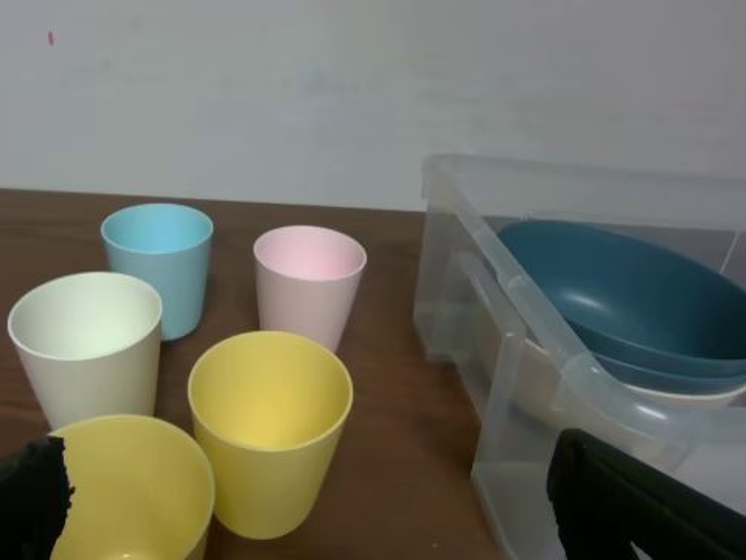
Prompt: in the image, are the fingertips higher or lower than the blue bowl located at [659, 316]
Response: Lower

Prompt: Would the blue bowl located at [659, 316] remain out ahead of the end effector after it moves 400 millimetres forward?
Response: No

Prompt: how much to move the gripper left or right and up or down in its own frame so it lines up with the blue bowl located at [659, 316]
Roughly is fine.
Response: Right: 26 centimetres, down: 11 centimetres

